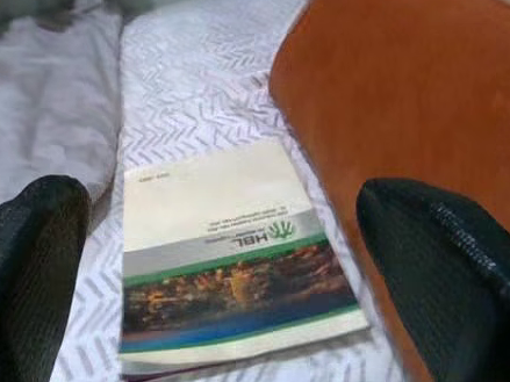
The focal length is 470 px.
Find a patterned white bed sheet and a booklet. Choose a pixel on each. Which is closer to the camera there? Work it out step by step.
Patterned white bed sheet: pixel (199, 83), depth ≈ 77.0 cm
Booklet: pixel (222, 257), depth ≈ 45.8 cm
Compare the depths: 45.8 < 77.0
Closer to the camera: booklet
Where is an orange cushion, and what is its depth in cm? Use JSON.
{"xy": [431, 117], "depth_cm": 32.7}
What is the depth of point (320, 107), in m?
0.470
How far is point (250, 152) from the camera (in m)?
0.585
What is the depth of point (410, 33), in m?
0.383
